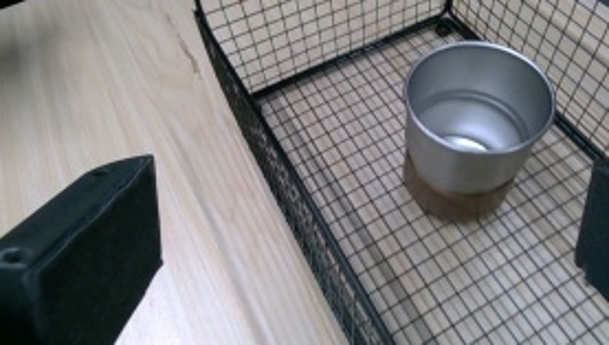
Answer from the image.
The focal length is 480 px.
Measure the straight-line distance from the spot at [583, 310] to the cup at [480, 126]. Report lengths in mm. Around 124 mm.
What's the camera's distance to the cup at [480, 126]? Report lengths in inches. Around 12.3 in.
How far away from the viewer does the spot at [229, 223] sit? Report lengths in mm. Around 331 mm.
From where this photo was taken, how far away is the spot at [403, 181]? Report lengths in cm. Around 32.7 cm.
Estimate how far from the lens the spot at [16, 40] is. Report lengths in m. Around 0.461 m.
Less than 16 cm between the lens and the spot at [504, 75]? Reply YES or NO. NO.
